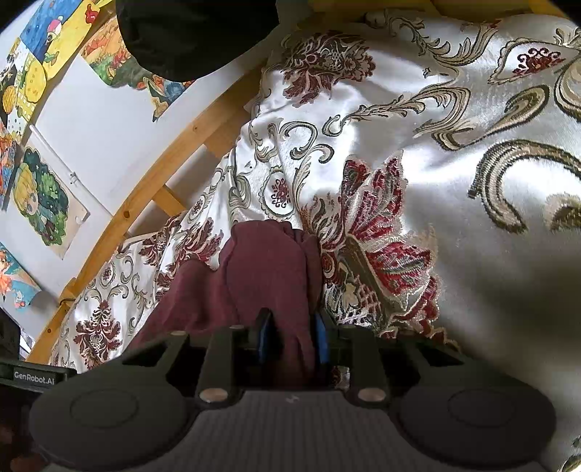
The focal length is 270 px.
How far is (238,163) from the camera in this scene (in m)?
0.420

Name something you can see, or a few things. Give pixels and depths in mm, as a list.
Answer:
- dark sleeve [189, 32]: 241 mm

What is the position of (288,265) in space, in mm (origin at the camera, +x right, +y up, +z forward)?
(-3, -7, 150)

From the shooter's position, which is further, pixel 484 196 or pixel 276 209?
pixel 276 209

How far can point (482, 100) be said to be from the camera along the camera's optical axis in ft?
0.329

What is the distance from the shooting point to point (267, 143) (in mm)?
357

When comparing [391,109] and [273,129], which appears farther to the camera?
[273,129]

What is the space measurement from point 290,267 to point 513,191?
0.380 ft

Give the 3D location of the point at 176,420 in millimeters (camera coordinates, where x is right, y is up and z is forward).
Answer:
(-25, -35, 45)

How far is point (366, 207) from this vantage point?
4.95 inches

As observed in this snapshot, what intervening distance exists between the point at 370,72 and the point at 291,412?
29.7cm

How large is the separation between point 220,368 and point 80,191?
33.31 inches

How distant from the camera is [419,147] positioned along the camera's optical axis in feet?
0.364

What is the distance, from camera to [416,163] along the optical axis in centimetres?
10.6

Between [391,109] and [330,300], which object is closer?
[330,300]

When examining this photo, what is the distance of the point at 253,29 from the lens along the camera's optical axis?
268 mm

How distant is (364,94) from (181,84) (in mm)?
519

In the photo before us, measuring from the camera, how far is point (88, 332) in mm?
472
